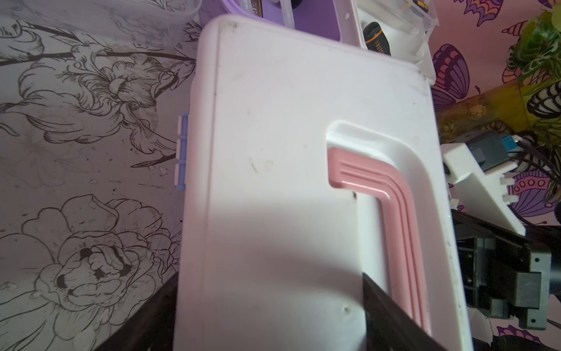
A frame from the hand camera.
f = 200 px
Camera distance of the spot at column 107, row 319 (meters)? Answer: ~0.143 meters
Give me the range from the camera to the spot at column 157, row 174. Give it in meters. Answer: ~0.175 meters
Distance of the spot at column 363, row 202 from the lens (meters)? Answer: ~0.098 meters
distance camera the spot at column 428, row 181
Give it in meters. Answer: ~0.102 meters
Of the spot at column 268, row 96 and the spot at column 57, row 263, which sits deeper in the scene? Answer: the spot at column 57, row 263
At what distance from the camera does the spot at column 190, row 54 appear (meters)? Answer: ~0.208 meters
